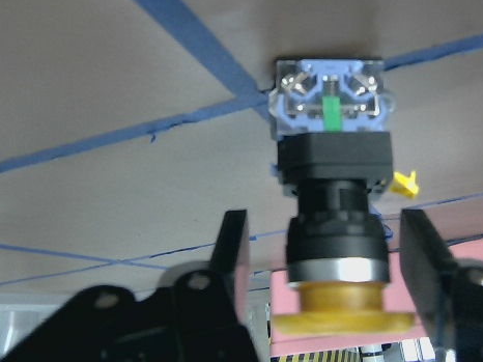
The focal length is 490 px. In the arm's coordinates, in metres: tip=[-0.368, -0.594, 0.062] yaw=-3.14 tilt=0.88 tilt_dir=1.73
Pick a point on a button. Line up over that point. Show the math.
Button: at (332, 174)
Going straight down, the gripper lands at: (293, 85)
Error right in the picture ≈ 0.002 m
Error up in the picture ≈ 0.033 m, after correcting for the viewing angle (in raw pixels, the point is below the landing spot)
Picture right, in the arm's axes = (cos(yaw), sin(yaw)) = (cos(-3.14), sin(-3.14)) = (-1.000, -0.002)
Picture up, in the arm's axes = (-sin(yaw), cos(yaw)) = (0.002, -1.000)
Move = error right · picture right + error up · picture up = 0.002 · (-1.000, -0.002) + 0.033 · (0.002, -1.000) = (-0.002, -0.033) m
New position = tip + move = (-0.368, -0.594) + (-0.002, -0.033) = (-0.370, -0.627) m
Length of the move = √((-0.002)² + (-0.033)²) = 0.033 m
Already lined up (within 0.02 m)? 0.033 ≥ 0.02, so no
